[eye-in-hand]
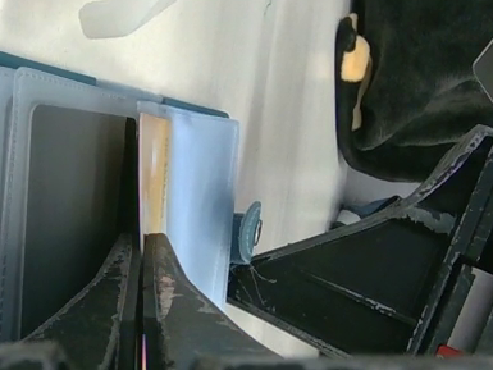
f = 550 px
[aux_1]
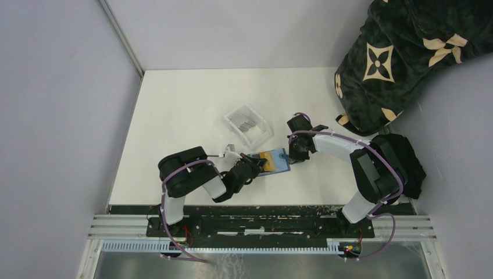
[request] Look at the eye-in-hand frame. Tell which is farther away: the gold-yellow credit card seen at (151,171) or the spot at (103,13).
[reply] the gold-yellow credit card seen at (151,171)
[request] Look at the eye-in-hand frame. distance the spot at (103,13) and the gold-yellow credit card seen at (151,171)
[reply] 6.8 centimetres
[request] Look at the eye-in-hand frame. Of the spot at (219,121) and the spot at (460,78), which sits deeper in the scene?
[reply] the spot at (460,78)
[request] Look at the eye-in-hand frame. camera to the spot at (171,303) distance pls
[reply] 9.4 centimetres
